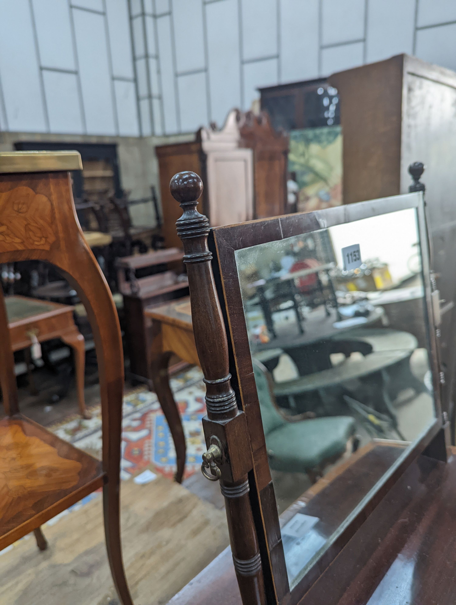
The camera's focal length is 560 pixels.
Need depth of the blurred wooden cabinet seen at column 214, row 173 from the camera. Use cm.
388 centimeters.
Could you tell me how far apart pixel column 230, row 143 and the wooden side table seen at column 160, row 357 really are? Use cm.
235 centimeters.
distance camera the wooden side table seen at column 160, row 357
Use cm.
217 centimeters.
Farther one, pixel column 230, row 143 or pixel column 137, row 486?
Pixel column 230, row 143.
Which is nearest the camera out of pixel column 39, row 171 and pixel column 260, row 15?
Pixel column 39, row 171.
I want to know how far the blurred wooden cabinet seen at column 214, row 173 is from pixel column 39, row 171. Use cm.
279 centimeters.
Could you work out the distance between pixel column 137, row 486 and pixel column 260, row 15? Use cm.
512 centimeters.
